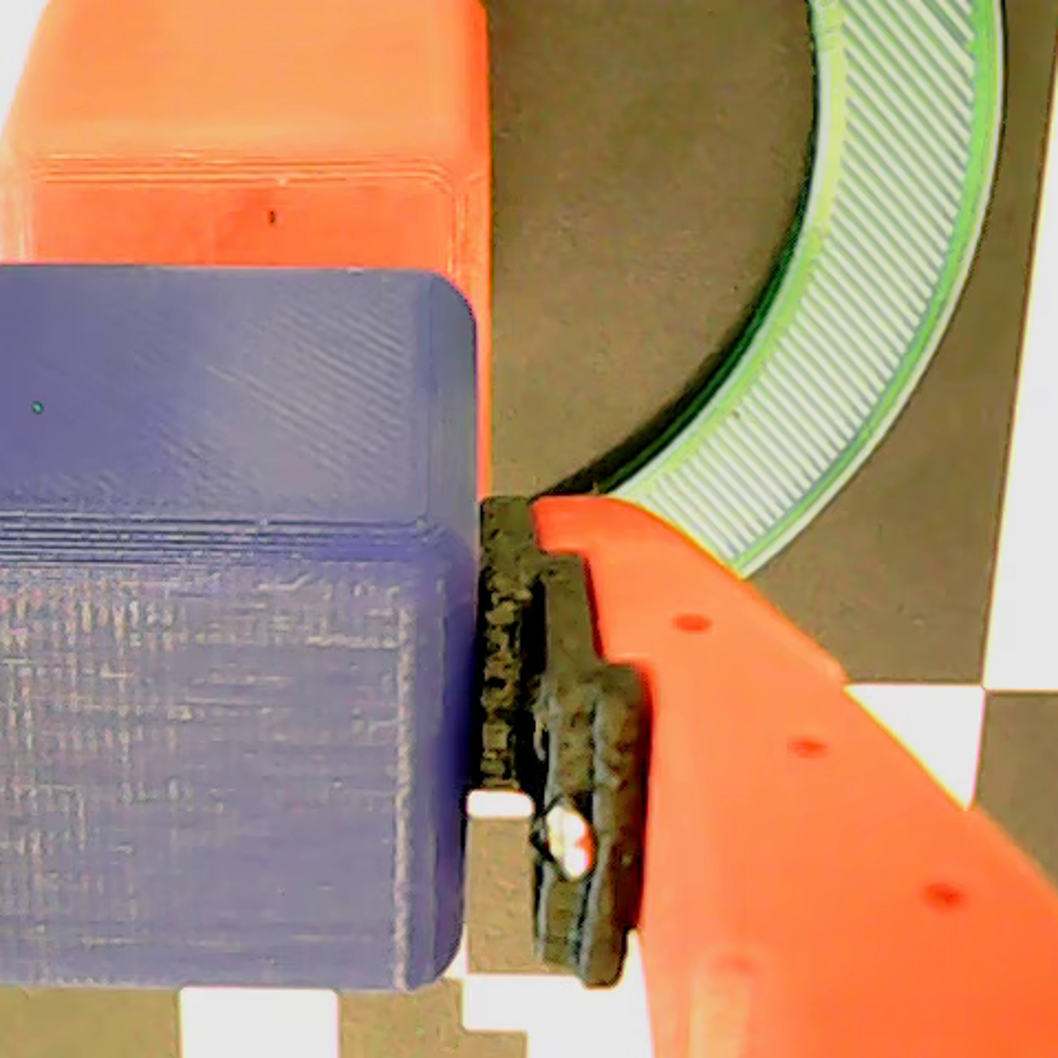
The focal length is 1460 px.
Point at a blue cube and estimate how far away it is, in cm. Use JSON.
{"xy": [175, 541], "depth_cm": 11.0}
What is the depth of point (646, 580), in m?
0.119
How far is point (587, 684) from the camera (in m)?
0.101
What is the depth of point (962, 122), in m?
0.202
